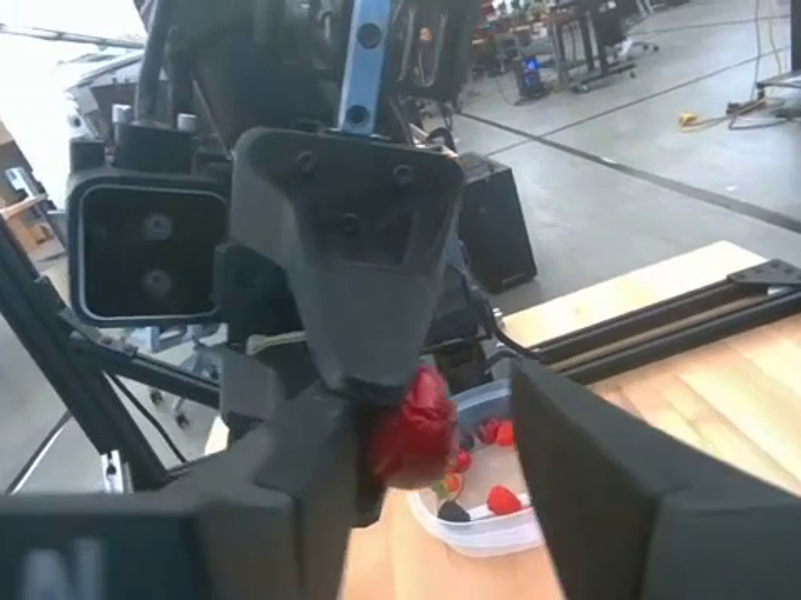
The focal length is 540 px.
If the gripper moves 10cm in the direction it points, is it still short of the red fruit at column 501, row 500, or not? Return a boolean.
true
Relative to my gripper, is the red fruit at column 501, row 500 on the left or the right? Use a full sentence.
To grasp the red fruit at column 501, row 500, the jaws have to slide right.
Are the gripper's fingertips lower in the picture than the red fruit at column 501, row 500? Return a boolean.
False.
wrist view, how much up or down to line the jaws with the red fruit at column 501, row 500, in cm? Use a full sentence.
The up/down move of the end effector in its own frame that lines it up with the red fruit at column 501, row 500 is 27.0cm down.
